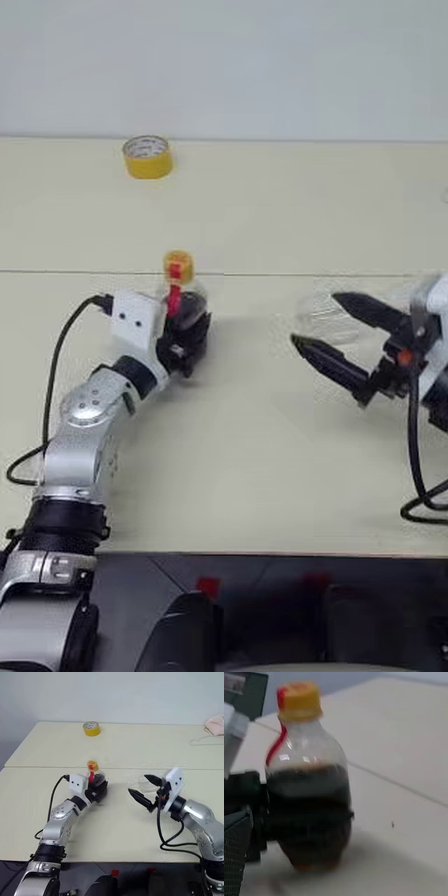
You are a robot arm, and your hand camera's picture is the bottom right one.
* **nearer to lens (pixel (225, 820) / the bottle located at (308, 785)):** pixel (225, 820)
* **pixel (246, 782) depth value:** 25 centimetres
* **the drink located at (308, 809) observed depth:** 25 centimetres
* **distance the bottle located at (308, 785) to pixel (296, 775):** 1 centimetre
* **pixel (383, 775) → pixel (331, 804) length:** 17 centimetres
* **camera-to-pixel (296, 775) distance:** 25 centimetres
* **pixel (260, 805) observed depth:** 25 centimetres
